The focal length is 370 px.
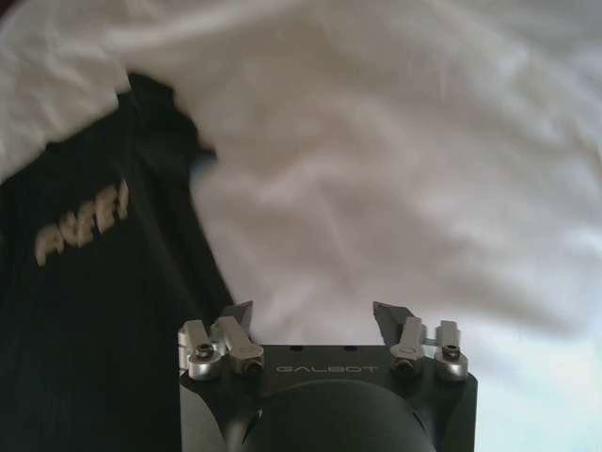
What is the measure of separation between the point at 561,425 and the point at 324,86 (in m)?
0.328

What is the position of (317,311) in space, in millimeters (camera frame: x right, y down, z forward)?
(17, 67, 302)

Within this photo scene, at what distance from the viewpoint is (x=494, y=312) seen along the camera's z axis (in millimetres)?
257

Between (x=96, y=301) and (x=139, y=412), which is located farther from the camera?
(x=96, y=301)

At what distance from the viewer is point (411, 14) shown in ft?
1.137

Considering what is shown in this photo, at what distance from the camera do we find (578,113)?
10.57 inches

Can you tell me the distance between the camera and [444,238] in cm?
27.8

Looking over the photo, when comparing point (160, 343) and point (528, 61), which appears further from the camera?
point (160, 343)

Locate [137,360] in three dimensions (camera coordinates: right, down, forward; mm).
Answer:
(-151, 125, 348)

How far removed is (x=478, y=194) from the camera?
0.277 metres

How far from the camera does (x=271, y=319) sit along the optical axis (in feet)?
1.034

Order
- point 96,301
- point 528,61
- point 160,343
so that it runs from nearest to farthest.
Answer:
point 528,61 → point 160,343 → point 96,301

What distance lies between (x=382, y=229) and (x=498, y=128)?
4.68 inches

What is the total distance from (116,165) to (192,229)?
21.0cm

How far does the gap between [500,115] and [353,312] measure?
0.634 feet

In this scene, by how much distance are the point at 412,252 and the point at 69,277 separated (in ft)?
1.364

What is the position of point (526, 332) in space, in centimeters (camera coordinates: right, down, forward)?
(15.5, 7.0, 24.6)

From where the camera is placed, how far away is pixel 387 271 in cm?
28.7

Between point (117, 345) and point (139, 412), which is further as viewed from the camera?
point (117, 345)

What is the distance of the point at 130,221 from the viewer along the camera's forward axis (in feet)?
1.456

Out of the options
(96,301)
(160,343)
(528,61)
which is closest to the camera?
(528,61)

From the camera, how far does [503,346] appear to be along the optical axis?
0.249 meters

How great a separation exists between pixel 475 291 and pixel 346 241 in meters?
0.103
